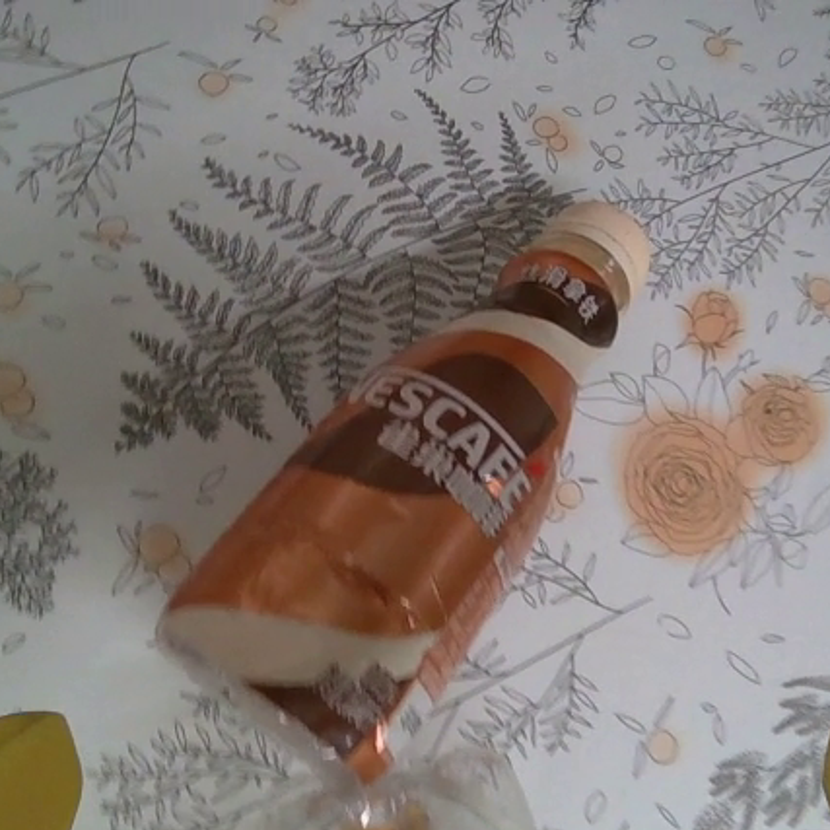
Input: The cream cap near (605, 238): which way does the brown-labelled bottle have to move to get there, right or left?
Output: right
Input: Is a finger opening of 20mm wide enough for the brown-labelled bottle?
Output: no
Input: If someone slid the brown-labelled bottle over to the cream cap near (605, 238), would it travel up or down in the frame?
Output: up
